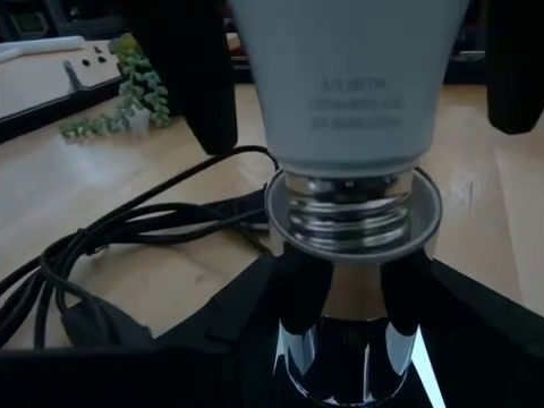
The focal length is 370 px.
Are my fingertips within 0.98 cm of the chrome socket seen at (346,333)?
no
